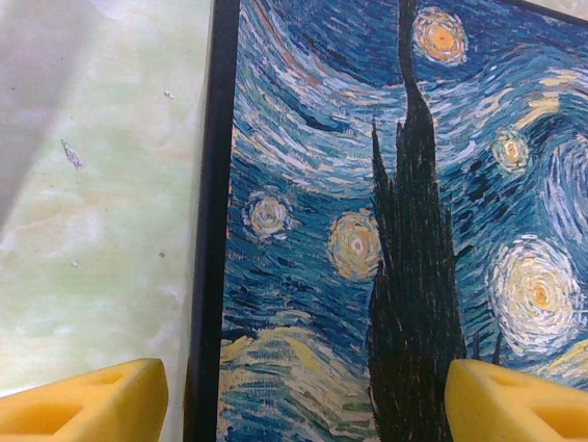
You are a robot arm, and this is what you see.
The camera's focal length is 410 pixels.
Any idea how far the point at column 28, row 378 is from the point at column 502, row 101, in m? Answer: 0.174 m.
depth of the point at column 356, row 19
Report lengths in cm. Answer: 10.3 cm.
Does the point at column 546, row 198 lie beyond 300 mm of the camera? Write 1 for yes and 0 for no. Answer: 0
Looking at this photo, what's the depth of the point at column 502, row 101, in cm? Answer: 11.1 cm.
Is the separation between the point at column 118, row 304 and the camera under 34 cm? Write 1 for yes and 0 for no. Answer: 1
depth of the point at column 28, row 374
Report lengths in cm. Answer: 13.9 cm.
